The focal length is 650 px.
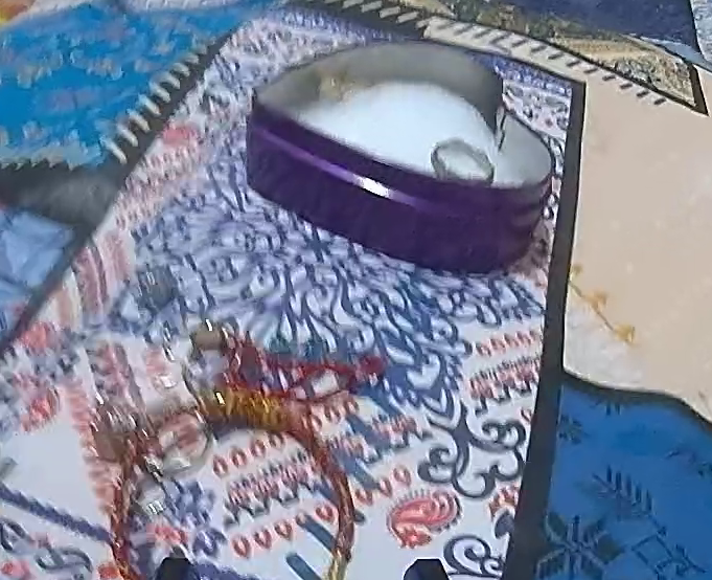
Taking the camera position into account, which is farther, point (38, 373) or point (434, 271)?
point (434, 271)

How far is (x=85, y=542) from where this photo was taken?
13.1cm

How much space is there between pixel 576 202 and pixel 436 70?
7.6 centimetres

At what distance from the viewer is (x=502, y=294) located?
0.649ft

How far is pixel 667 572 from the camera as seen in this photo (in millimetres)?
122

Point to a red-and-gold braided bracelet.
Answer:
[230, 503]

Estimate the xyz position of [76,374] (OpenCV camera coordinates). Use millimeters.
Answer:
(-79, 22, 171)

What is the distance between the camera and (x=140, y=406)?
161 mm

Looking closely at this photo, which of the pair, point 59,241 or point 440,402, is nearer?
point 440,402

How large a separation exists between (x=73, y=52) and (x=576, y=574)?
33.4cm

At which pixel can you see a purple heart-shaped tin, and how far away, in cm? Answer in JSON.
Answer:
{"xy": [397, 199], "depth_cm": 19.2}

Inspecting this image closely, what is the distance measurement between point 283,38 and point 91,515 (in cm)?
24.6

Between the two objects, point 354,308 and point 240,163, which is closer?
point 354,308

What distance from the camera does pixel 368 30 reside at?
317 millimetres

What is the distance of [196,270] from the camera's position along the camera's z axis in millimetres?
193

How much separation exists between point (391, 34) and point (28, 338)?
23.2 centimetres

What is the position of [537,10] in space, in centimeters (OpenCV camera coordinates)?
(15.2, -23.6, 48.8)

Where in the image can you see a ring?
(460, 157)

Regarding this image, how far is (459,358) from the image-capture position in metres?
0.171

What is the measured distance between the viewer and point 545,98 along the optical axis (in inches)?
11.37
